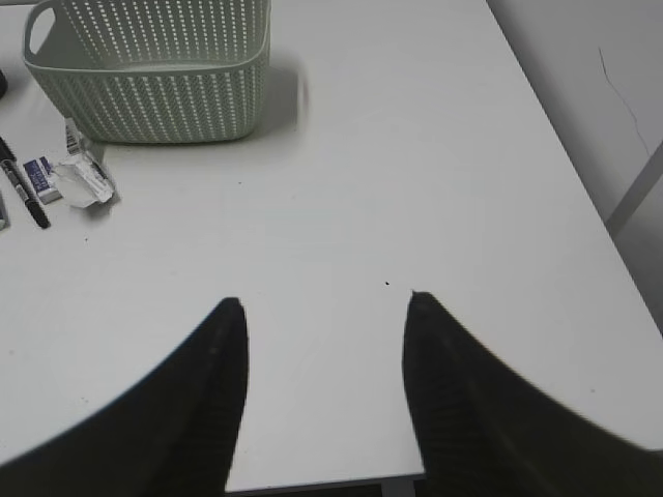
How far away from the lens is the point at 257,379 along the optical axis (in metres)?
0.341

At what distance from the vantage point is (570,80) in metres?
0.530

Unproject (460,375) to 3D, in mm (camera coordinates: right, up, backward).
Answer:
(21, -24, -84)

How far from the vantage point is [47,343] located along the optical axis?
35.9cm

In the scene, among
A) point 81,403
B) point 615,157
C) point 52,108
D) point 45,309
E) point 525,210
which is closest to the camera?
point 81,403

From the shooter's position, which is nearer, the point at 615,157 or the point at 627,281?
the point at 627,281

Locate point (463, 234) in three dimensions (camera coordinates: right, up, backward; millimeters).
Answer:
(106, -4, -416)

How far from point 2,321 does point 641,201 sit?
0.503m

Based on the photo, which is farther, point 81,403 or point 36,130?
point 36,130

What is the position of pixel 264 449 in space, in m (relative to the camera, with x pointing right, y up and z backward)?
(-0.043, -0.135, -0.314)

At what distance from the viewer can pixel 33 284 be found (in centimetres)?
38.8

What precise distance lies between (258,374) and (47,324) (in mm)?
159

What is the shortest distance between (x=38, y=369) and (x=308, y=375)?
183 mm

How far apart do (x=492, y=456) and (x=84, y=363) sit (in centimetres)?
34.7

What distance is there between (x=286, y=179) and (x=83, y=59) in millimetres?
254

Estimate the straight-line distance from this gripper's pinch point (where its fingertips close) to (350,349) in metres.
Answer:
0.240

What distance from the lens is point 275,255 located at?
403mm

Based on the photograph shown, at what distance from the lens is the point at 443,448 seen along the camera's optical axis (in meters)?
0.091

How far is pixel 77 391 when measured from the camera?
33.7cm

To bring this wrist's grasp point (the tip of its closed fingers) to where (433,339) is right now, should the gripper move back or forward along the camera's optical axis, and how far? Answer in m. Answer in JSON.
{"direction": "back", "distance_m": 0.025}

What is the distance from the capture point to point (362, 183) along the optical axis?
1.481ft

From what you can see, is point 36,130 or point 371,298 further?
point 36,130

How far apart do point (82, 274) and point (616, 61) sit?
1.641ft

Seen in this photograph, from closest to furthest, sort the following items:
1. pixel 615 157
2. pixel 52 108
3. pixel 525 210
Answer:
pixel 525 210, pixel 615 157, pixel 52 108

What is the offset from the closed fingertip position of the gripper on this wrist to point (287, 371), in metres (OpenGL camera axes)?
(-0.030, -0.070, -0.223)

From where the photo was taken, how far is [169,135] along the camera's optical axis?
1.527ft

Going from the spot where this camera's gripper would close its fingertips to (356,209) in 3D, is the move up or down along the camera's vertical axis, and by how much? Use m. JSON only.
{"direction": "up", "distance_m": 0.043}
